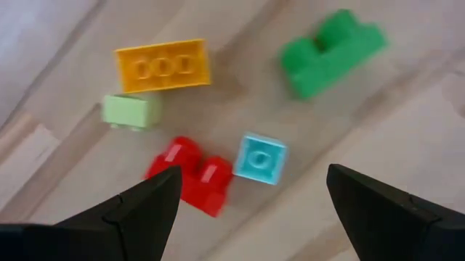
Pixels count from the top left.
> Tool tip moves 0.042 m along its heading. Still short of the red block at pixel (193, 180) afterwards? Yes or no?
yes
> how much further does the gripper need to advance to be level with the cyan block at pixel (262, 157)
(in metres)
0.066
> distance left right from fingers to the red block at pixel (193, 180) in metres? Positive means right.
-0.041
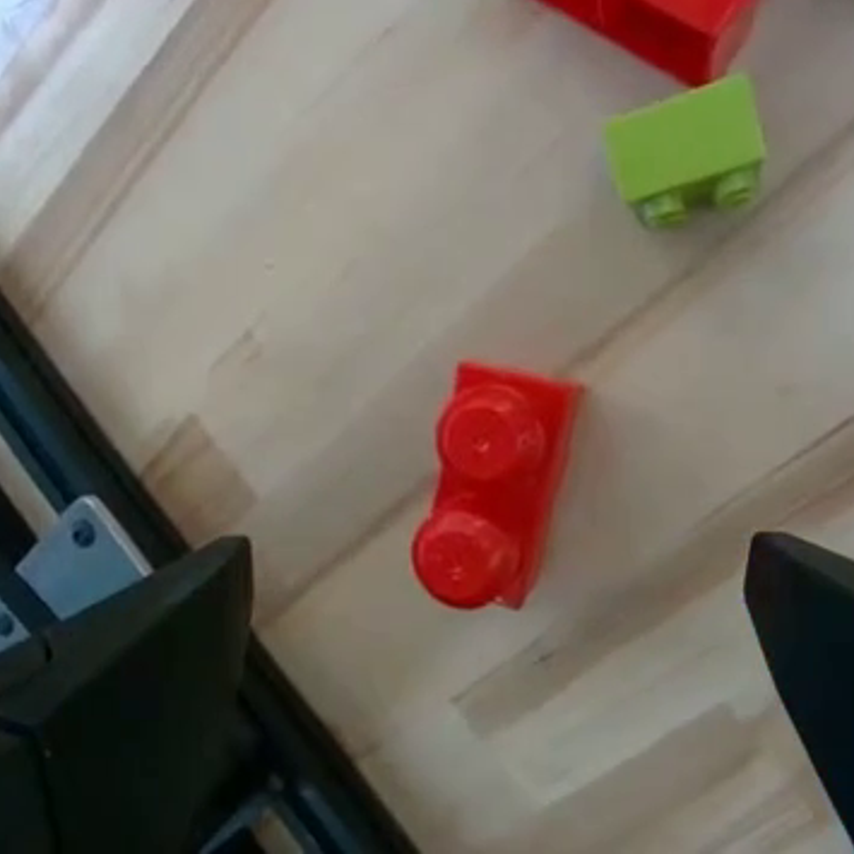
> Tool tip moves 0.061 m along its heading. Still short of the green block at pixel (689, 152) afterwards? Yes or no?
yes
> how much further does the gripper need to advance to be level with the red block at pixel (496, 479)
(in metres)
0.082
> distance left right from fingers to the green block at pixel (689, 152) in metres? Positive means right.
+0.046
